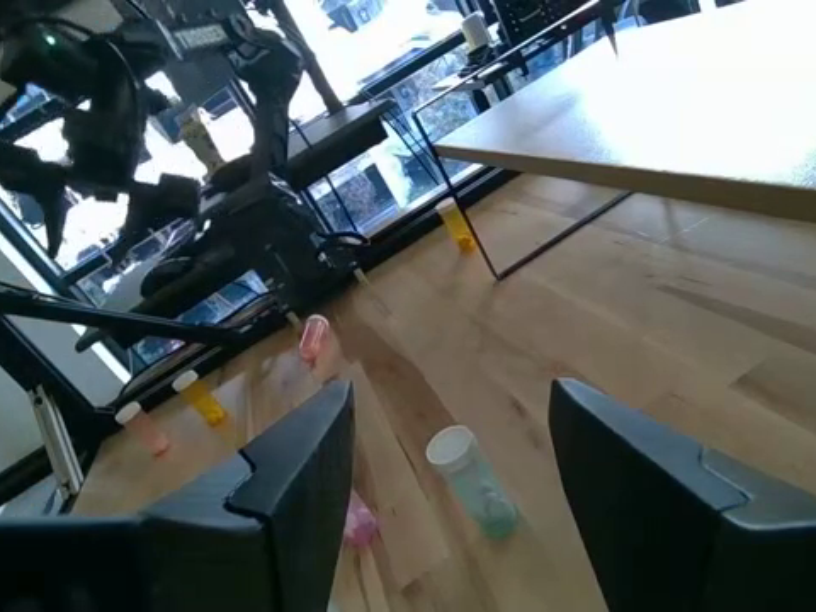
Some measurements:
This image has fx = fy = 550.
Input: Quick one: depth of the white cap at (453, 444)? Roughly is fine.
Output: 28 centimetres
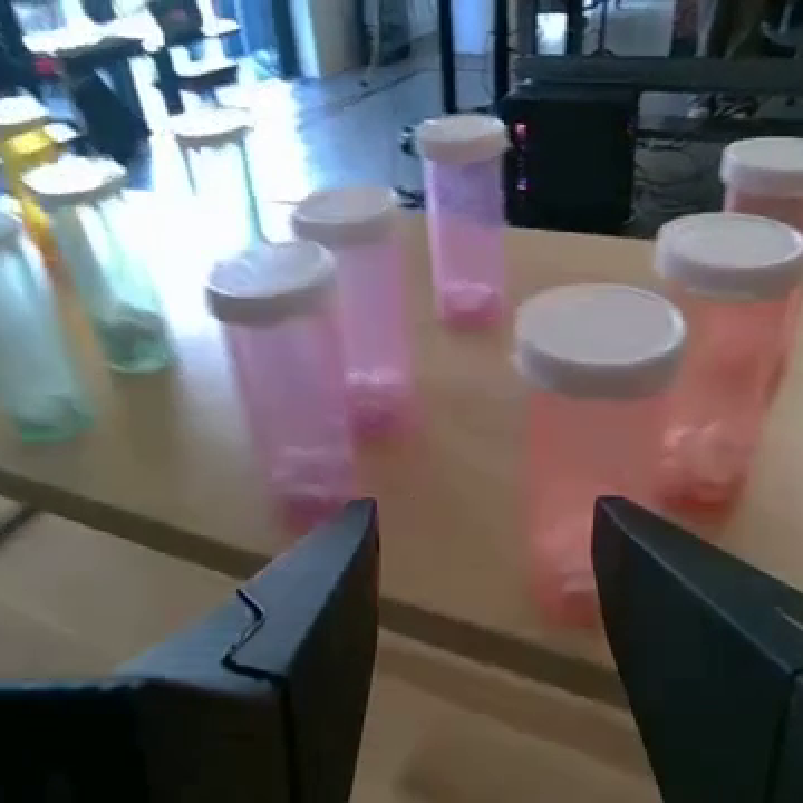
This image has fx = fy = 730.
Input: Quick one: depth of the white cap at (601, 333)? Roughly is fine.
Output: 11 centimetres
